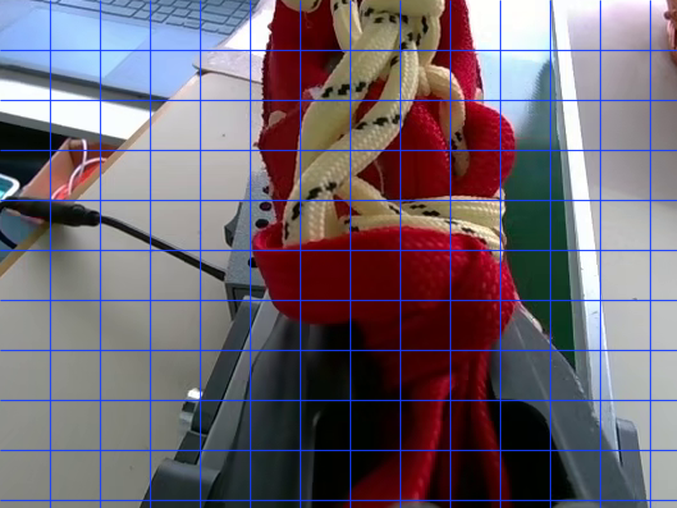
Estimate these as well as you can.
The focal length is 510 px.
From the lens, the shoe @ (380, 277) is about 2.2in away.
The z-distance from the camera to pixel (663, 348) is 9.1in.
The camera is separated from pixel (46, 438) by 7.0in.
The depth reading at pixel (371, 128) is 2.5in.
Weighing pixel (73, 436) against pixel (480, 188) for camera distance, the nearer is pixel (480, 188).
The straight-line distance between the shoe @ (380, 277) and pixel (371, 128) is 0.8in.
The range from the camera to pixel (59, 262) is 8.9in.
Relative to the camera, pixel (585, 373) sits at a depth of 5.0in.
